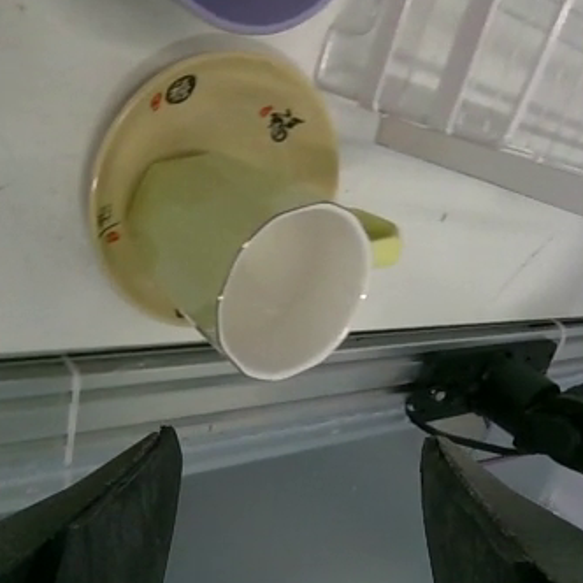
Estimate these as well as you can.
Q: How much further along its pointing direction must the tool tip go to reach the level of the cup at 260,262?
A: 17.5 cm
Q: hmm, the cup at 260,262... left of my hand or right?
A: Left
